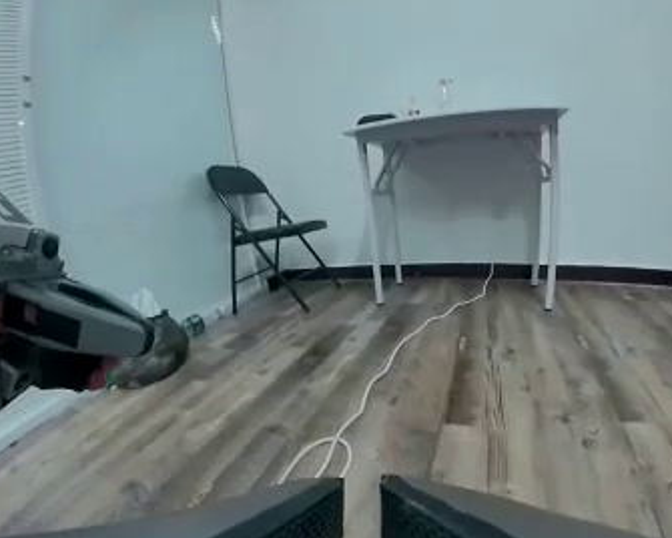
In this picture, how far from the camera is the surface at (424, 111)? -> 61 in.
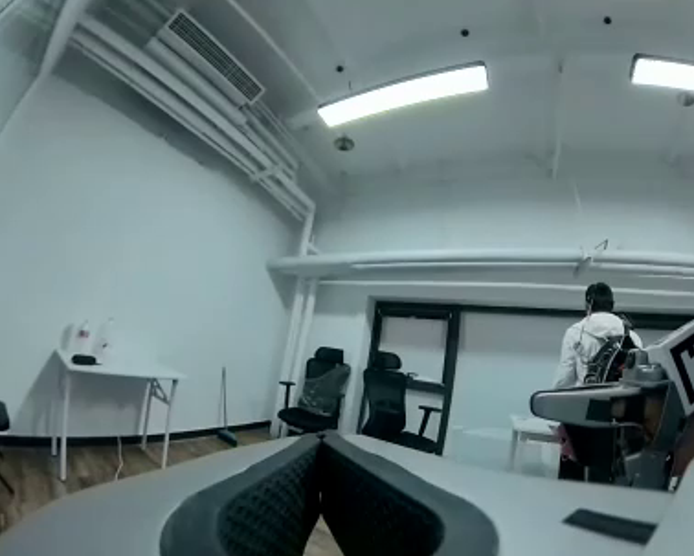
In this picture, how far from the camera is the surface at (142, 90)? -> 64 in.
